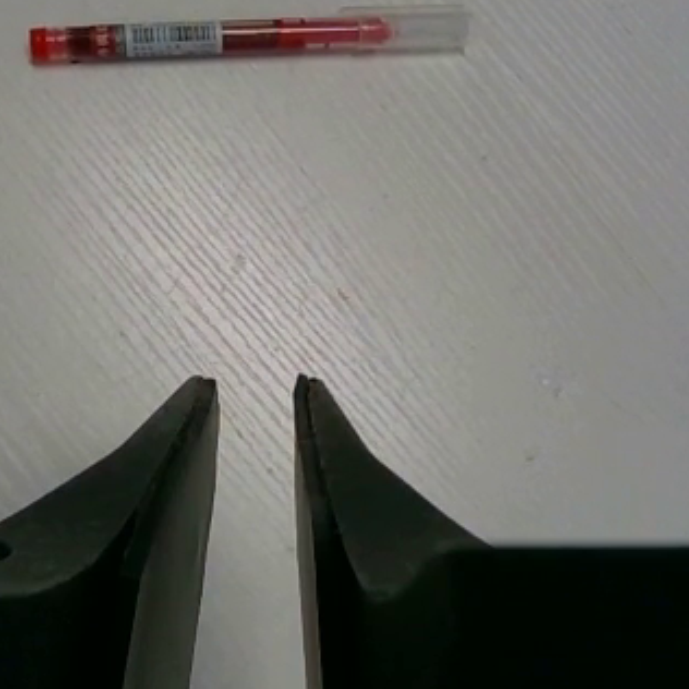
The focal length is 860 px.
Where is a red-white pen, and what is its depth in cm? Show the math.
Location: (413, 29)
Endpoints: (29, 42), (467, 27)
Span in the image = √((467 − 29)² + (42 − 27)²) = 438 px
Real span ≈ 14.3 cm
Distance from the camera = focal length × real span ÷ span in the image = 860 × 14.3 ÷ 438 = 28.1 cm
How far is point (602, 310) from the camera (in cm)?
27.8
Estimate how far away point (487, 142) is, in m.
0.28
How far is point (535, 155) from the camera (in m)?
0.28
